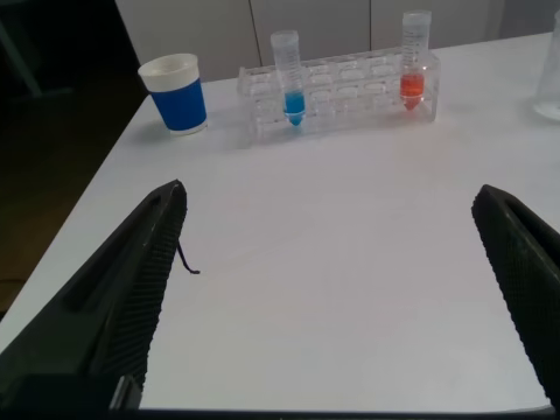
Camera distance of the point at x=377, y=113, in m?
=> About 0.464 m.
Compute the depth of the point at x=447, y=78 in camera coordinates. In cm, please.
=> About 54.4 cm.
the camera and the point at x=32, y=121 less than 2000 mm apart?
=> No.
